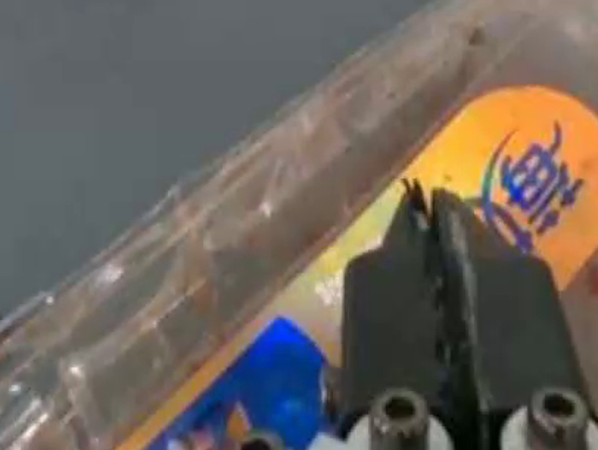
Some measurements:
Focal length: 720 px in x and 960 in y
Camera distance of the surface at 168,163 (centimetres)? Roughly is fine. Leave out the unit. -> 20
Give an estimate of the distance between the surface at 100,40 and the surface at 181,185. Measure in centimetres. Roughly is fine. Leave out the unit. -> 6
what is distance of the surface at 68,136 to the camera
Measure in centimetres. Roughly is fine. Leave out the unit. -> 22
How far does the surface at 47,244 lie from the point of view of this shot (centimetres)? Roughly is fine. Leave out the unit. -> 19
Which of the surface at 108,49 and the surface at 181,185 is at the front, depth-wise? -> surface at 181,185
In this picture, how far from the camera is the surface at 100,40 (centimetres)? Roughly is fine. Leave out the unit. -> 24
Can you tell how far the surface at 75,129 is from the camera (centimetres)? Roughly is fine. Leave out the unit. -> 22
